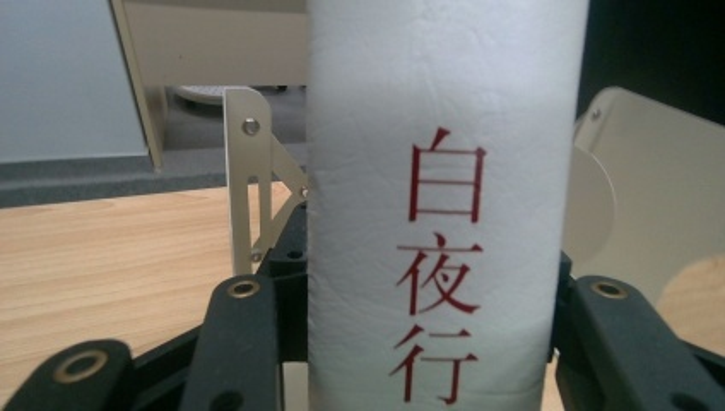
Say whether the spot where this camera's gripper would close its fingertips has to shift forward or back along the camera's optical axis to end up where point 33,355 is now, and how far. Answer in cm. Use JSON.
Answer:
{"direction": "forward", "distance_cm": 12.4}

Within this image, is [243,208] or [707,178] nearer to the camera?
[243,208]

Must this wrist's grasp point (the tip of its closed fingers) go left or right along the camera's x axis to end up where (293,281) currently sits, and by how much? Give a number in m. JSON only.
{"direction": "left", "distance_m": 0.025}

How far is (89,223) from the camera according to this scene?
0.336m

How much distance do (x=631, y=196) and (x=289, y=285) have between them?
319 mm

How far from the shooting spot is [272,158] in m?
0.227

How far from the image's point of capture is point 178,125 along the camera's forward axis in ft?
5.369

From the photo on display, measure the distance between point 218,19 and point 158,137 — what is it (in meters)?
0.499

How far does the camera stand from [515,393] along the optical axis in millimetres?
68

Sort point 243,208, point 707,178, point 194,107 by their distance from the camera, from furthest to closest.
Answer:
point 194,107 → point 707,178 → point 243,208

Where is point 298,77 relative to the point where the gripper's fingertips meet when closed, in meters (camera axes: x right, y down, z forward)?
(-0.265, -0.515, 1.359)

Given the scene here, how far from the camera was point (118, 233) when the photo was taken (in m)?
0.331

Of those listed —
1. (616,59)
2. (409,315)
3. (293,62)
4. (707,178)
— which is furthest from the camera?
(293,62)

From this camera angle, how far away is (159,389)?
0.062 meters

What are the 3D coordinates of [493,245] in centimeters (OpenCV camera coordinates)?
(2.1, 0.7, 6.1)

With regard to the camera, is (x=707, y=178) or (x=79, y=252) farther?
(x=79, y=252)

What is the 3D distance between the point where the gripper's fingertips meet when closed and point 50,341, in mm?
268

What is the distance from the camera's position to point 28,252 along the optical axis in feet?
0.987

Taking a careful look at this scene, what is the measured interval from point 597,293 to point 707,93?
0.281 m

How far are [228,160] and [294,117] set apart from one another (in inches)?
64.82

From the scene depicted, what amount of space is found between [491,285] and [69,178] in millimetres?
1568

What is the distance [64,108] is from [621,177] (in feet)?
4.834

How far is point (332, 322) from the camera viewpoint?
67 mm

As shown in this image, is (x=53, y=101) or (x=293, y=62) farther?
(x=293, y=62)

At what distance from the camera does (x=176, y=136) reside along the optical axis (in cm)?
156.6

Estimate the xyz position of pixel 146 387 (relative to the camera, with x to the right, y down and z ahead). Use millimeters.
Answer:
(-37, 31, 63)

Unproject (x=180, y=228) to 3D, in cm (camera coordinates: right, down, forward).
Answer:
(-17.1, 2.1, 34.6)
